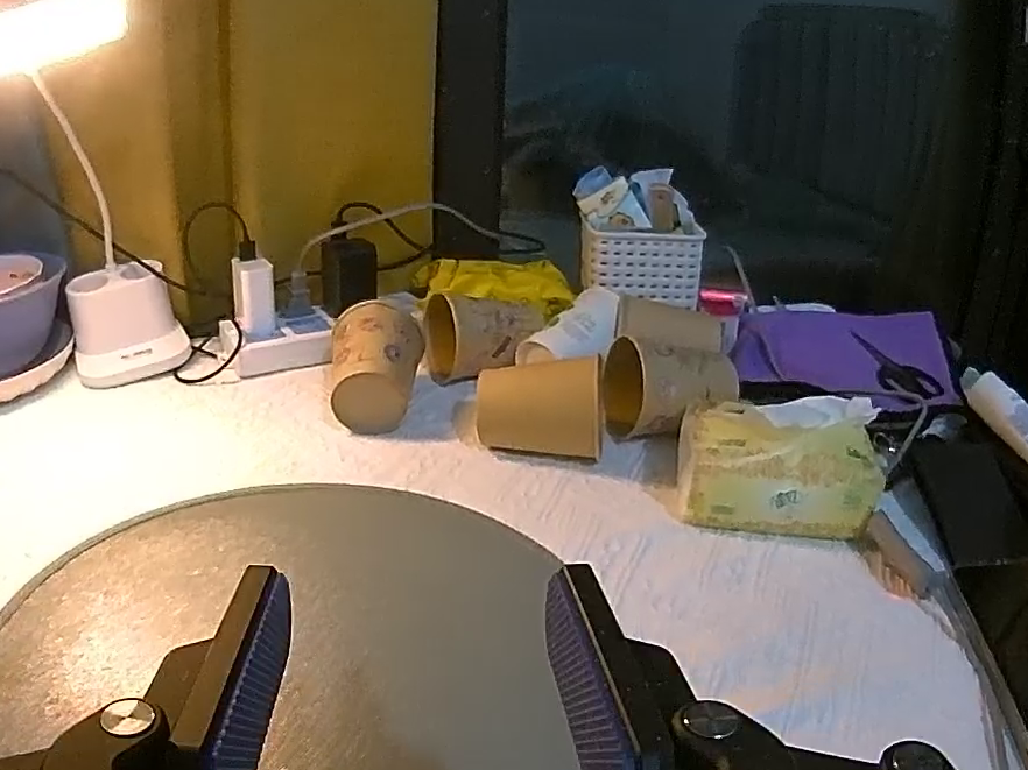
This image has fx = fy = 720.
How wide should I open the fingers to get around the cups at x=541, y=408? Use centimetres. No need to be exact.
8 cm wide.

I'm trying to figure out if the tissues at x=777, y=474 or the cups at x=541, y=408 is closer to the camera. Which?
The tissues, I think.

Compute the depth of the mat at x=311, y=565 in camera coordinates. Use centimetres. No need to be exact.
I'd say 37 cm.

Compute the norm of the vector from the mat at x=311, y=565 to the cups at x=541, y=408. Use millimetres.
The distance is about 175 mm.

